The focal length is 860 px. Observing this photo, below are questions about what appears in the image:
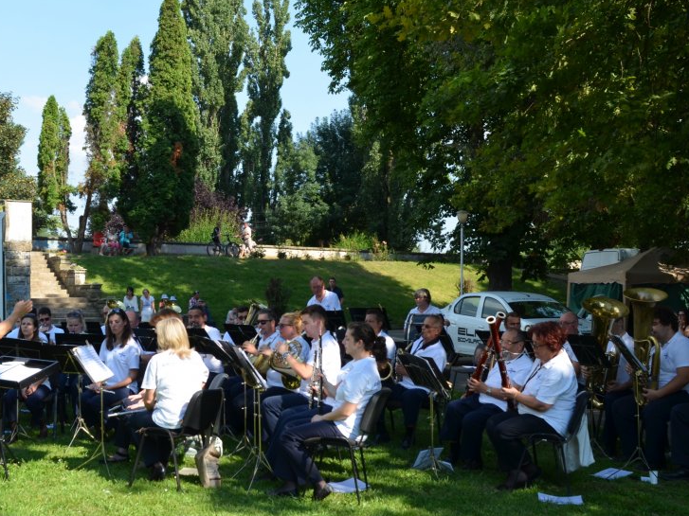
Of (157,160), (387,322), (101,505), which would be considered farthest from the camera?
(157,160)

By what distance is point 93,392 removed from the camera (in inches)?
372

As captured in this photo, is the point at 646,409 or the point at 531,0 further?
the point at 531,0

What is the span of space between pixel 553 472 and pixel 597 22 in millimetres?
4673

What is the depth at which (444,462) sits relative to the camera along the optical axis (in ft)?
27.4

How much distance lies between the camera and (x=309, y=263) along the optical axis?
36.6m

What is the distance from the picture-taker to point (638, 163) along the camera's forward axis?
453 inches

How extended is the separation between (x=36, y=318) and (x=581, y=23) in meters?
8.20

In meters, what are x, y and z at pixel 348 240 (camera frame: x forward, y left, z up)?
(42.29, -0.15, 0.82)

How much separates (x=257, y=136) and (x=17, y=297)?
105 feet

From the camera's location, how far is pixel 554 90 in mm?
10264

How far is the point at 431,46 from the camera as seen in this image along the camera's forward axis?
747 inches

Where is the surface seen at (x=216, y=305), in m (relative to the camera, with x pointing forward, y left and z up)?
(28.32, 4.24, -1.57)

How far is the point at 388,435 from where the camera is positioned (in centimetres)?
990

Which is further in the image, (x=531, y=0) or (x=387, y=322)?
(x=387, y=322)

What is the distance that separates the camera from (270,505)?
262 inches

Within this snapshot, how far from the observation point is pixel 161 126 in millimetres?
39459

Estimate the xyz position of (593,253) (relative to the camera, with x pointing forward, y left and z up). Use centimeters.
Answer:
(2370, -659, 11)

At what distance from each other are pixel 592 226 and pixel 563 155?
10.4 metres

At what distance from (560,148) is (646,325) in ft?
8.96

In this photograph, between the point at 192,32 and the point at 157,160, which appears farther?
the point at 192,32

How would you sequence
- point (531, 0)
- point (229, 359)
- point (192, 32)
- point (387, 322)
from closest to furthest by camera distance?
point (229, 359), point (531, 0), point (387, 322), point (192, 32)

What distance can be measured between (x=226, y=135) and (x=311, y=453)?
146ft
